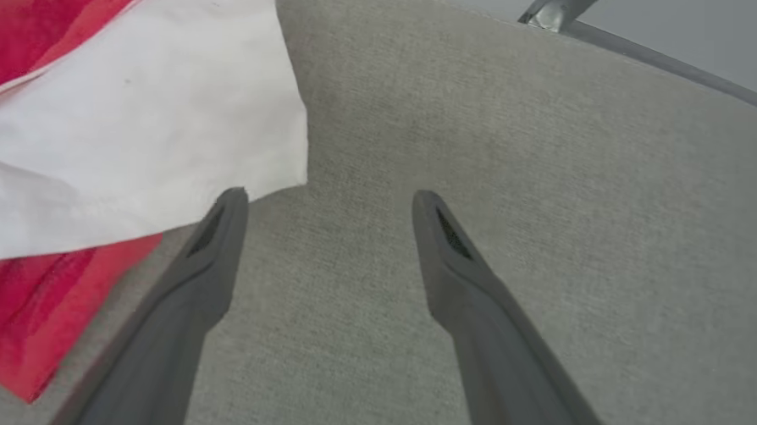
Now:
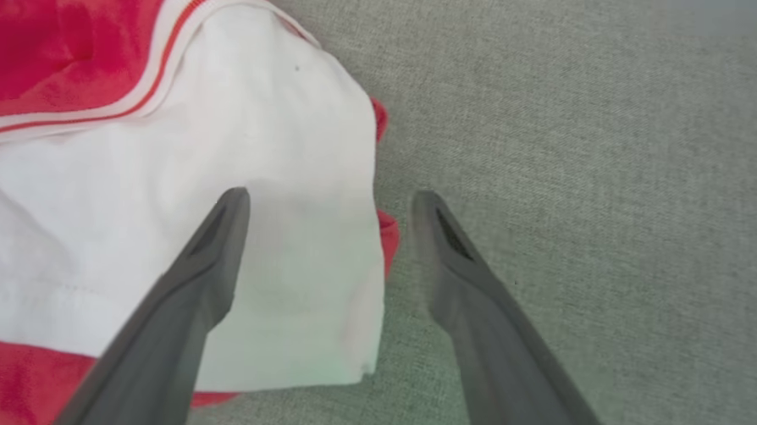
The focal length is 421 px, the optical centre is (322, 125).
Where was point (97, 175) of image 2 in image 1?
hidden
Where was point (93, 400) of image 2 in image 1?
on the gripper
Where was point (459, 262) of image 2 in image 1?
on the gripper
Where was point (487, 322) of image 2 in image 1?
on the gripper
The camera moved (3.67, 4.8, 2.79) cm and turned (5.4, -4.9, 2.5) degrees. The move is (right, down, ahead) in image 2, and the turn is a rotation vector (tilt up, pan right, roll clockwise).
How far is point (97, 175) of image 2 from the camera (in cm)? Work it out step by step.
Match in image 1: hidden, so can't triangulate
Depth by eye ≈ 12.9 cm
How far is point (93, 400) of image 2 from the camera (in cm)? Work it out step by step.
Match in image 1: it moves with the camera, so can't triangulate
Depth by eye ≈ 5.6 cm
